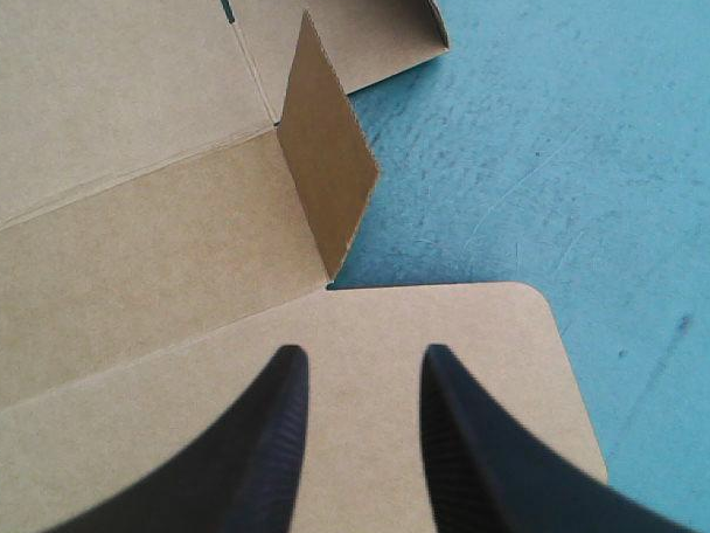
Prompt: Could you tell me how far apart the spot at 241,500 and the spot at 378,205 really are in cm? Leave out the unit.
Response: 25.6

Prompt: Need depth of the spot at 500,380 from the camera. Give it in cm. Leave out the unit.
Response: 31.3

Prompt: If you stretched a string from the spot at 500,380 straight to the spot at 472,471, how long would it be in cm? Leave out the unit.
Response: 24.6

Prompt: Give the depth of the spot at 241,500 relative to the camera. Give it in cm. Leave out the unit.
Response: 6.8

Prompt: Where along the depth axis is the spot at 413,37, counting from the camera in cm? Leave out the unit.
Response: 31.4

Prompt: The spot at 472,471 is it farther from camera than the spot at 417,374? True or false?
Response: False

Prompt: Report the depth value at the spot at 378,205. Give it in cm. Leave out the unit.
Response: 31.5

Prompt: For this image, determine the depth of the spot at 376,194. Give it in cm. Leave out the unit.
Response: 31.6

